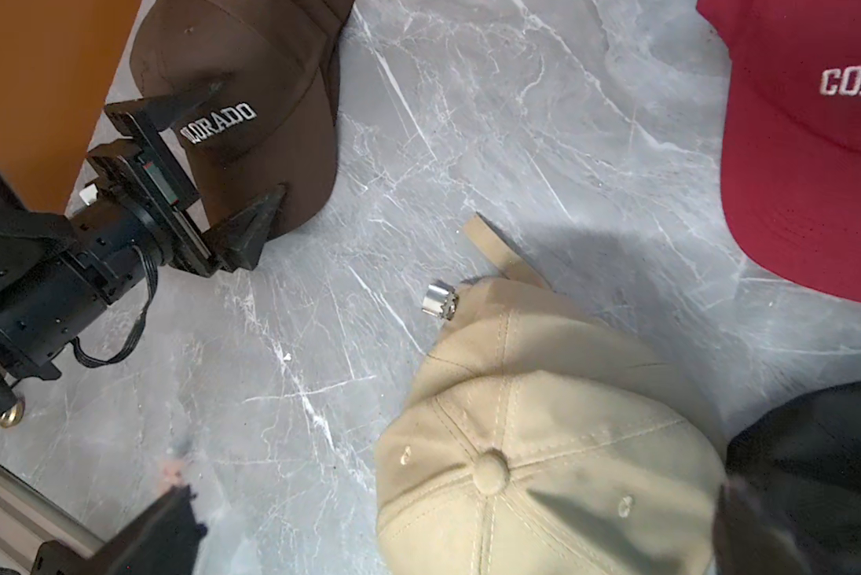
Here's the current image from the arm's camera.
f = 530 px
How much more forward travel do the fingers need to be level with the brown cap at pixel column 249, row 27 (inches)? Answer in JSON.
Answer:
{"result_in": 15.7}
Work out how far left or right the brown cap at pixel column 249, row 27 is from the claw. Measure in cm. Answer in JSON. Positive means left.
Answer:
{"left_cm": 17.6}
